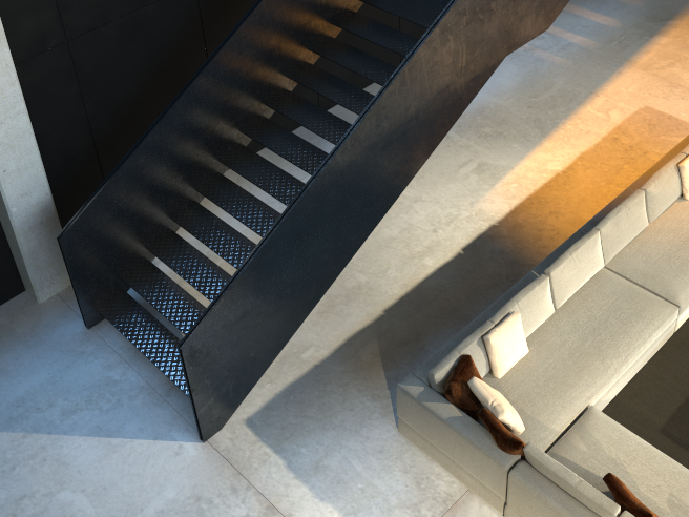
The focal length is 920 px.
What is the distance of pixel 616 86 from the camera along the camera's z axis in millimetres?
10803

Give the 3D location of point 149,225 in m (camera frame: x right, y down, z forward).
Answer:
(-1.77, -0.30, 8.39)

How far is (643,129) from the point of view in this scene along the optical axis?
1016 cm

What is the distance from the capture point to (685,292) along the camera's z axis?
7.89 metres

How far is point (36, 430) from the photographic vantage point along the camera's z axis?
7.71 metres

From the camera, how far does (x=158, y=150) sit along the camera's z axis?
26.3ft

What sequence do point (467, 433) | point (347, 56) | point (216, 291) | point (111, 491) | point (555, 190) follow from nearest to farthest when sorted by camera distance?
point (467, 433) < point (111, 491) < point (216, 291) < point (347, 56) < point (555, 190)

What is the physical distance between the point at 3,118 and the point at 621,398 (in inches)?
215

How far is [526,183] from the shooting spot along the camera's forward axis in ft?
31.5

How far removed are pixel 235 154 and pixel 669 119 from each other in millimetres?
4976

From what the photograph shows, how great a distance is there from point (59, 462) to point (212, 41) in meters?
4.14

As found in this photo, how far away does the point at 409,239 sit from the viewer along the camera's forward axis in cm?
910

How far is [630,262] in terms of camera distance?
816cm

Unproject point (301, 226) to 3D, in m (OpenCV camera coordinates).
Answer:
(-0.33, -0.25, 7.10)

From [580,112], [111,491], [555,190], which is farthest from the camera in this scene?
[580,112]

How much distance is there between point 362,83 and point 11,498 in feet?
19.9

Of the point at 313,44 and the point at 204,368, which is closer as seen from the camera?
the point at 204,368

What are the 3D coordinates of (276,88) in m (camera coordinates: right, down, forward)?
(-0.65, -1.62, 8.69)

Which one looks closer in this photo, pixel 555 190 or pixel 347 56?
pixel 347 56

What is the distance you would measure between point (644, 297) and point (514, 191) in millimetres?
2096

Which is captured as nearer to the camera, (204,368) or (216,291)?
(204,368)

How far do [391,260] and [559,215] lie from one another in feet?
5.81

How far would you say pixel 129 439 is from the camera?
7.60 meters
